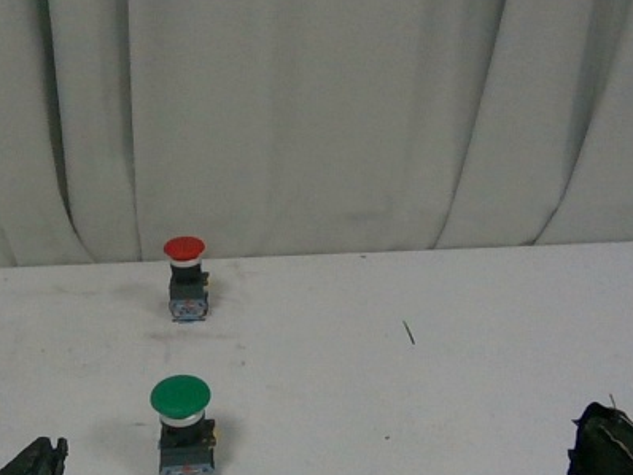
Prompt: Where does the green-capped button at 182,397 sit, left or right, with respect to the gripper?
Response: To reach the green-capped button at 182,397, the hand has to go left.

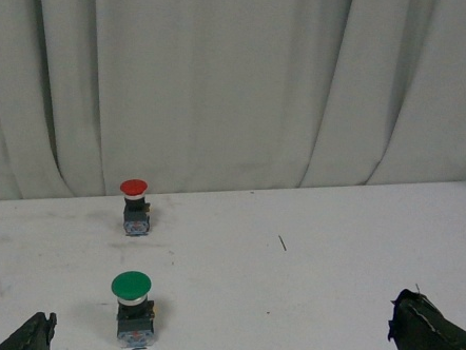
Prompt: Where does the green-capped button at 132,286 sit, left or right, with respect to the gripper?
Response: To reach the green-capped button at 132,286, the hand has to go left.

